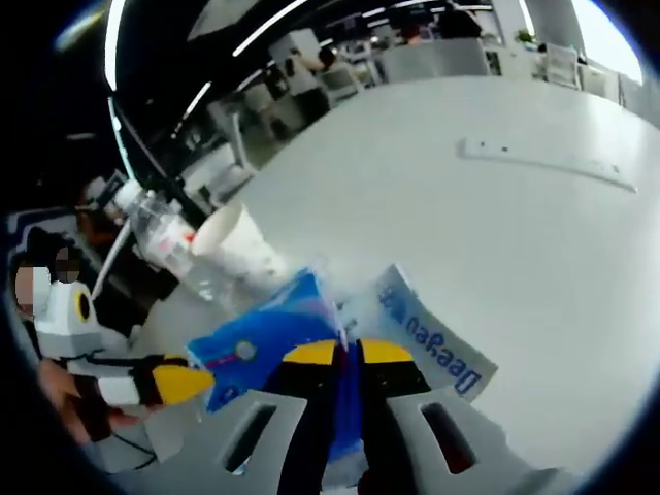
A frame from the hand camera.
Operator: The white packet at x=427, y=340 or the table at x=495, y=248, which one's closer?
Options: the white packet | the table
Robot: the white packet
Operator: Who is nearer to the camera, the spot at x=287, y=361 or the blue packet at x=271, y=335?
Options: the blue packet at x=271, y=335 | the spot at x=287, y=361
Robot: the spot at x=287, y=361
Operator: Is the spot at x=311, y=173 farther from the camera than the spot at x=291, y=302?
Options: No | Yes
Robot: Yes
Operator: depth check: the spot at x=285, y=260 beyond the spot at x=345, y=171?
Options: No | Yes
Robot: No
Operator: How far does the white packet at x=427, y=340 sit from the table at x=495, y=248?
Options: 9.6 centimetres | 6.0 centimetres | 3.8 centimetres
Robot: 9.6 centimetres
